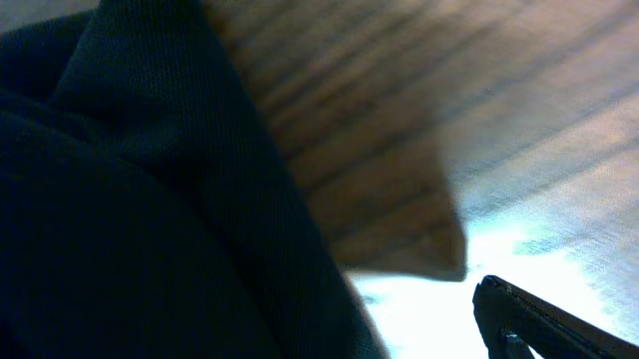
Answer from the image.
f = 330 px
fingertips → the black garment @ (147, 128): 6.9 centimetres
